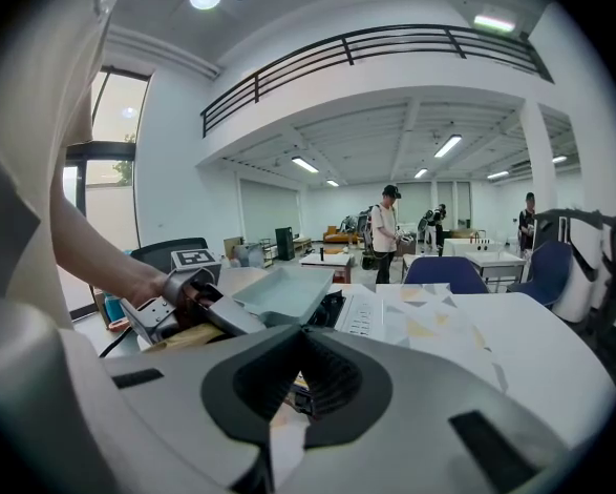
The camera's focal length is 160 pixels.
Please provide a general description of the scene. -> The photo shows a bright, spacious indoor room with white walls, tables, chairs and an upper level bordered by a railing. Several people are standing in the background, while an arm reaches in from the left holding a device near a cluttered work surface. The wide-angle view is partly framed by a gripper in the foreground.
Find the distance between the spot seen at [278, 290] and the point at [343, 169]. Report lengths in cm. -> 552 cm or so.
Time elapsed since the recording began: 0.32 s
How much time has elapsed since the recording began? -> The elapsed time since the recording began is 0.32 s.
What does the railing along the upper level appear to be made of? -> The railing appears to be made of black-painted metal.
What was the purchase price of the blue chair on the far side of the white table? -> The photo cannot show its price.
